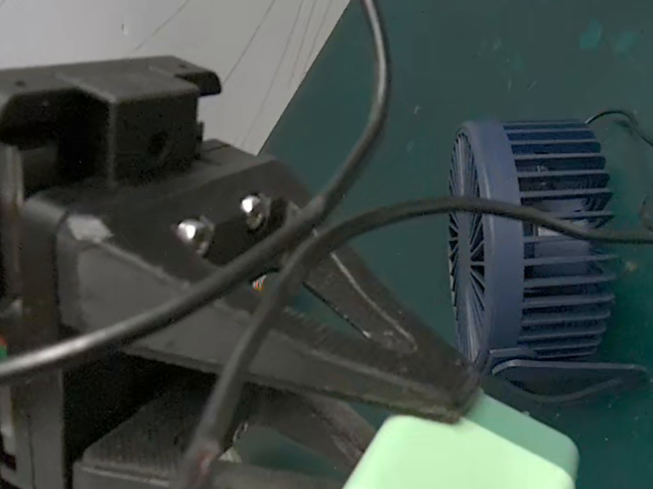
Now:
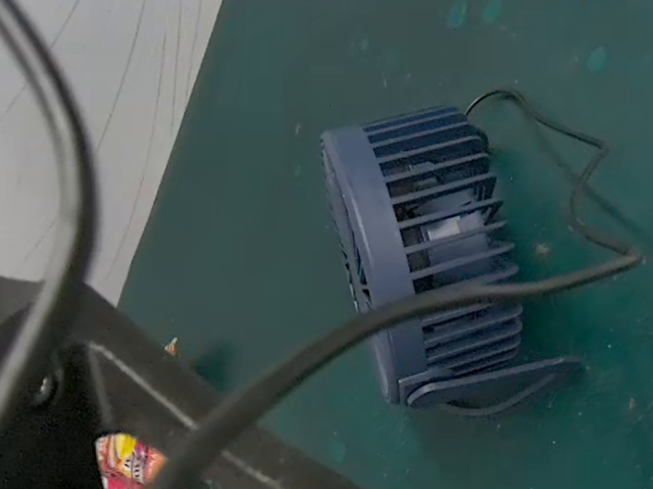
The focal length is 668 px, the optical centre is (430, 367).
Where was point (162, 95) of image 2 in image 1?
[289, 50]
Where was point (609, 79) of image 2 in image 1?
out of view
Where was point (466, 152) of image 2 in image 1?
[589, 165]
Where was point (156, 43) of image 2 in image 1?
[295, 1]
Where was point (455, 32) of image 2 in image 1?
[586, 53]
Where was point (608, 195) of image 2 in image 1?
out of view
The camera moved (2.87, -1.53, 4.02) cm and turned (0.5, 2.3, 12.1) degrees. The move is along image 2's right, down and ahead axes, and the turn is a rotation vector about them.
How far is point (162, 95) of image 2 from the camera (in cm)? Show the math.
Match in image 1: (289, 50)
Lens distortion: small, but non-square pixels can throw off triangulation
Depth by eye: about 68.8 cm
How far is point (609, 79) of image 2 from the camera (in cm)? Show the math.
Match in image 1: out of view, so can't triangulate
Depth by eye: about 34.2 cm
